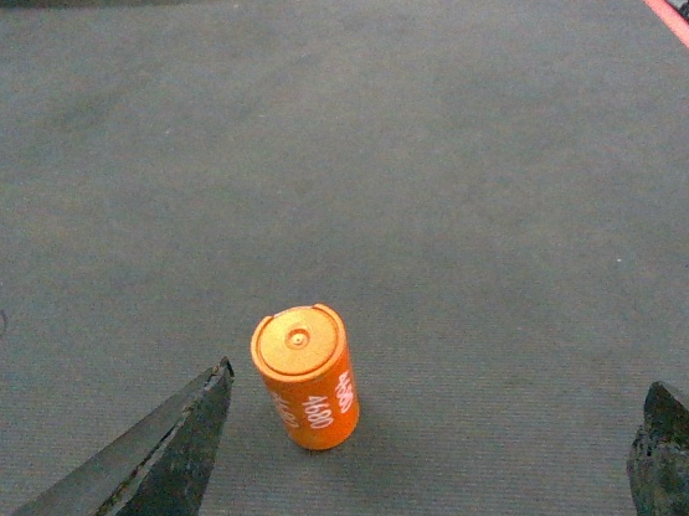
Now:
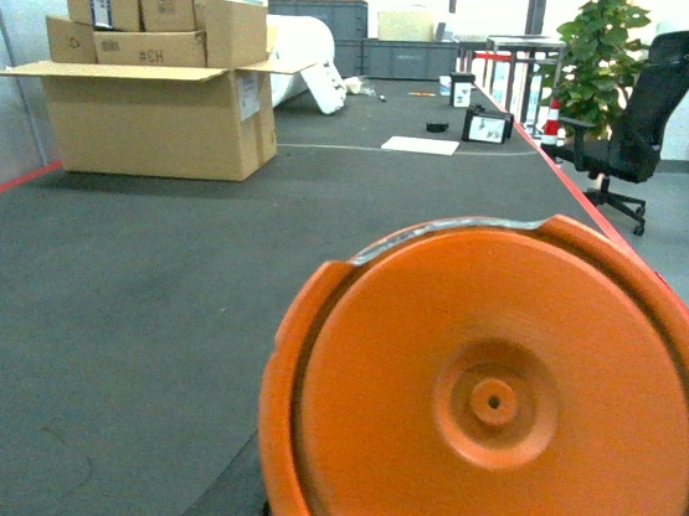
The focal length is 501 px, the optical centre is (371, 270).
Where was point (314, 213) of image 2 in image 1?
[283, 13]
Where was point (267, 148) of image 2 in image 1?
out of view
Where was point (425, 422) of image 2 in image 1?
moved
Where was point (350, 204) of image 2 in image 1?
out of view
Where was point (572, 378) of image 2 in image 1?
moved
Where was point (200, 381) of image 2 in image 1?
[138, 215]
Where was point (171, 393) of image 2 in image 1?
[103, 232]
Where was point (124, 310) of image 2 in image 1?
[49, 142]
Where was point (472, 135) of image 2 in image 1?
out of view
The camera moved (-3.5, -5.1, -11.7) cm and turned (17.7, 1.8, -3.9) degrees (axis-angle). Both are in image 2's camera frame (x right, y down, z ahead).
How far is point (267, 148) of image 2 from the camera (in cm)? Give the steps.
Same point in image 1: out of view, so can't triangulate
Estimated depth ~ 132.7 cm
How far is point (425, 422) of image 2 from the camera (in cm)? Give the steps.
Same point in image 1: it moved, so can't triangulate
Estimated depth ~ 7.4 cm
